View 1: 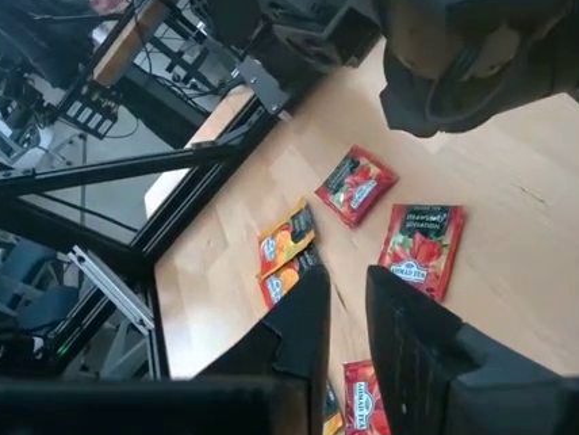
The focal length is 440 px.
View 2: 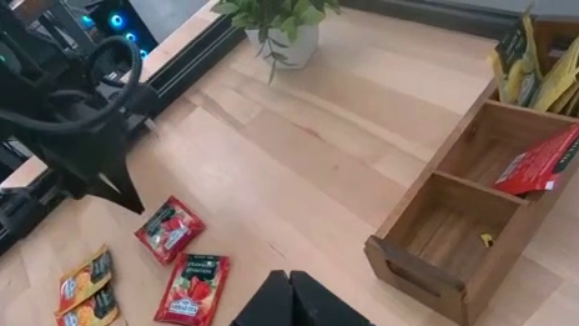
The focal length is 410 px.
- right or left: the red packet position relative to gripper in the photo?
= left
